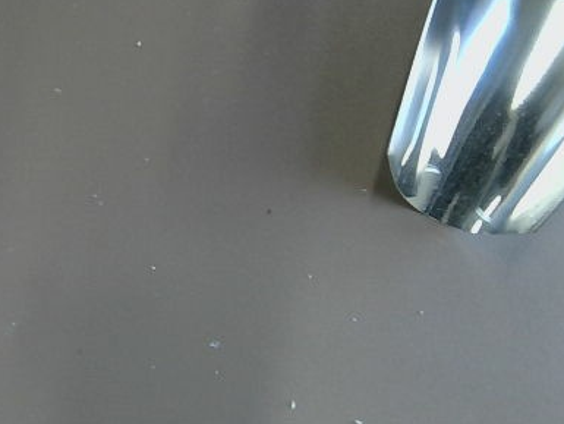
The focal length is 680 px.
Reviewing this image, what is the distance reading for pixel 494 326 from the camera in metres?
0.299

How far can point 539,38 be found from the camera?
28.1 cm

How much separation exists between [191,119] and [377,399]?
0.481ft

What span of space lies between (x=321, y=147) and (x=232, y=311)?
8.2 cm

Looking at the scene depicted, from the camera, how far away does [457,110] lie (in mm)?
280

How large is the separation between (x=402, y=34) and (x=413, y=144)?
0.055m

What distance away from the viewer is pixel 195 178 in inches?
11.84

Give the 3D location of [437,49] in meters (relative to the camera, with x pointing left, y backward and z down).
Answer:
(-0.062, -0.272, -0.066)

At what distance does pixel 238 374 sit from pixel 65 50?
6.49 inches

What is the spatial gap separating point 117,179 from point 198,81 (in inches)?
2.25

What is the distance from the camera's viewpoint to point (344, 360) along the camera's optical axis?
0.300m

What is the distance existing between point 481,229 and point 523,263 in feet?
0.093

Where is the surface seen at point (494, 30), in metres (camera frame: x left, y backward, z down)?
(-0.087, -0.279, -0.075)

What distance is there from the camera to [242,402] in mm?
300

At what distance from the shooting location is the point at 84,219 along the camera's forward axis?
0.301 m

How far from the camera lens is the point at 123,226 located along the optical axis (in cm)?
30.1

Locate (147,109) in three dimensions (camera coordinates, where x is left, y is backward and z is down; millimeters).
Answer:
(61, -301, -46)

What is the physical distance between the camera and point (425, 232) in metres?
0.300
